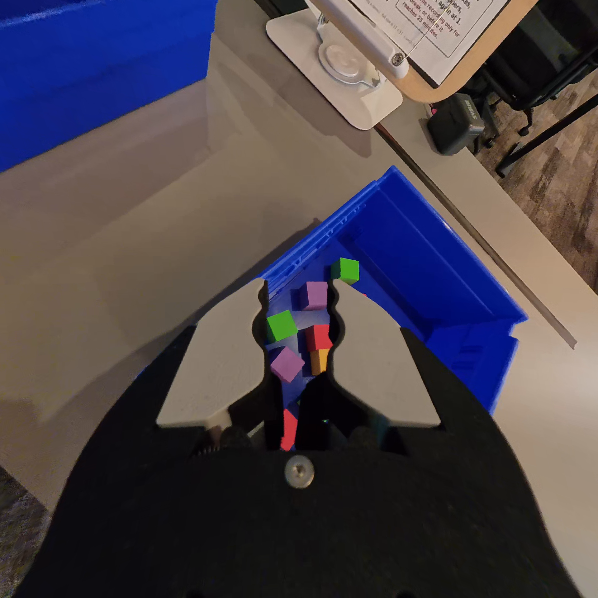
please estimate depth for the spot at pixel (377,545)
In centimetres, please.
4.1 cm
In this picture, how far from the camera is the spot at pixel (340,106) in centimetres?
39.8 cm
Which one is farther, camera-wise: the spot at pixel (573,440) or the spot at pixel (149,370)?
the spot at pixel (573,440)
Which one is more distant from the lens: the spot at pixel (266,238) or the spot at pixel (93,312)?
the spot at pixel (266,238)
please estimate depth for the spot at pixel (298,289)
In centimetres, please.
29.2 cm
